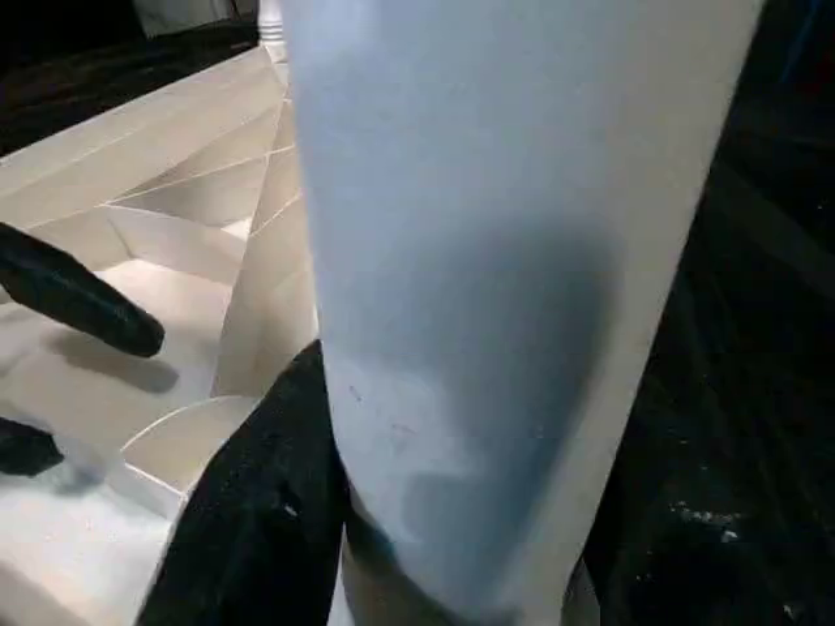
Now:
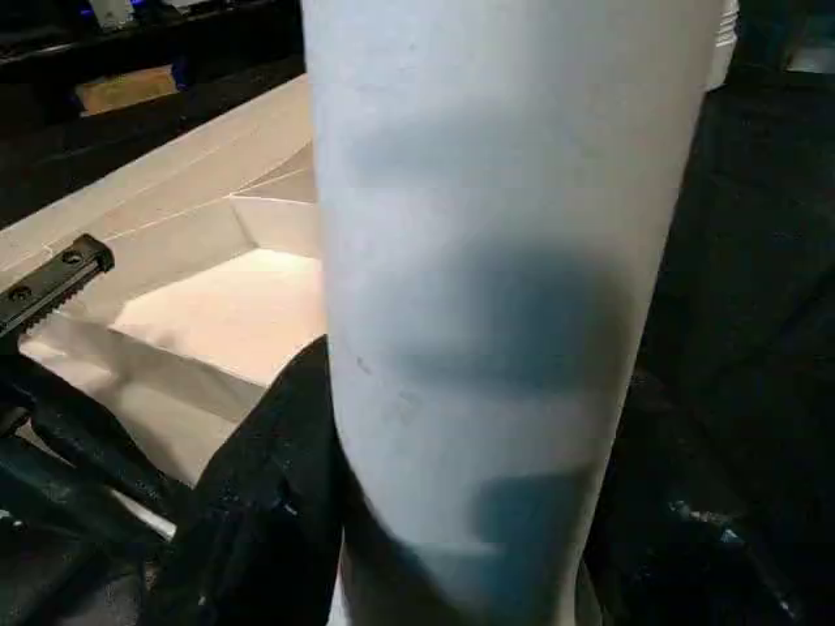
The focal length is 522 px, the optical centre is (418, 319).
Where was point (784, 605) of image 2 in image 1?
on the gripper
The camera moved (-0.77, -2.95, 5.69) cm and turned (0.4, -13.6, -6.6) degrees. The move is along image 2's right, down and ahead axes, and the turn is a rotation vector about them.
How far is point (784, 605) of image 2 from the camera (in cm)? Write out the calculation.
Match in image 1: it moves with the camera, so can't triangulate
Depth by eye ≈ 5.5 cm
